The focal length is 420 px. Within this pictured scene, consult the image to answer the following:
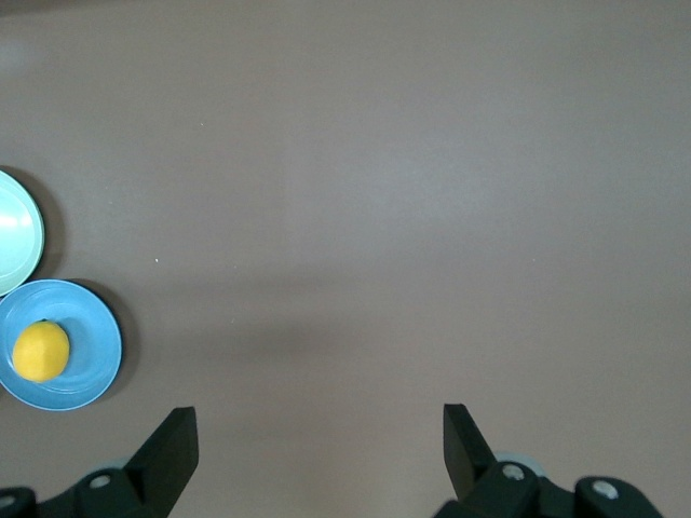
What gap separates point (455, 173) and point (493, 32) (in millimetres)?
204

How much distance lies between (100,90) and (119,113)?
4.2cm

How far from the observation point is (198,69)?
59.7 centimetres

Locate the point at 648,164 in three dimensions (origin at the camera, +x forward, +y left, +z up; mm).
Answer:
(602, -437, 140)

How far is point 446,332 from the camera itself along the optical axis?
62.7 cm

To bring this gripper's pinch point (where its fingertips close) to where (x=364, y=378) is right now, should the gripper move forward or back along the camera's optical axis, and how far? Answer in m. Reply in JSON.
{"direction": "forward", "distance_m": 0.471}

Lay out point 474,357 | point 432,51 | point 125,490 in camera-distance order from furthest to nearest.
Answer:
point 474,357
point 432,51
point 125,490

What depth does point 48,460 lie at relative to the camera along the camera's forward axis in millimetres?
652

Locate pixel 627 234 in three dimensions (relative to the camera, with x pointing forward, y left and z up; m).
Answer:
(0.611, -0.413, 0.038)

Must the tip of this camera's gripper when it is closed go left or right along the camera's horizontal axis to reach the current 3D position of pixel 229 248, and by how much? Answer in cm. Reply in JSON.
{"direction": "left", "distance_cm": 16.5}

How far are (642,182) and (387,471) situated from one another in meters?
0.578

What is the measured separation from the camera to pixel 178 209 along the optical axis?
0.615 meters

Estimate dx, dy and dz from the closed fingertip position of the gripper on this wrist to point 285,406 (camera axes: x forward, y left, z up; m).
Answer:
(0.476, 0.085, -0.164)

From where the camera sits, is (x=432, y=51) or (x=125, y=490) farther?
(x=432, y=51)

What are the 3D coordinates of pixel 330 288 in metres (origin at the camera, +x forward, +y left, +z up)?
(0.623, 0.026, -0.042)

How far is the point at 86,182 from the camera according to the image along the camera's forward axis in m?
0.613

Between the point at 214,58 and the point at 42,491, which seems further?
the point at 42,491

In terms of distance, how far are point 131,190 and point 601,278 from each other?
71.0 centimetres

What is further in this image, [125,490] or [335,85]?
[335,85]

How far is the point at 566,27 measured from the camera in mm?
586

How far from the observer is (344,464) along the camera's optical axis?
647mm

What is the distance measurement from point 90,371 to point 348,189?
1.568ft

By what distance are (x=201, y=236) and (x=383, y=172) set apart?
0.285 metres

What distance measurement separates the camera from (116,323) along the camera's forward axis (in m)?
0.611

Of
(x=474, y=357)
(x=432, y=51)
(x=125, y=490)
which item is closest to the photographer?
(x=125, y=490)

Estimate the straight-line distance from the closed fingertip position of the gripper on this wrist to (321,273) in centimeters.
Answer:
46.0

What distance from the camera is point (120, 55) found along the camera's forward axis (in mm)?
596
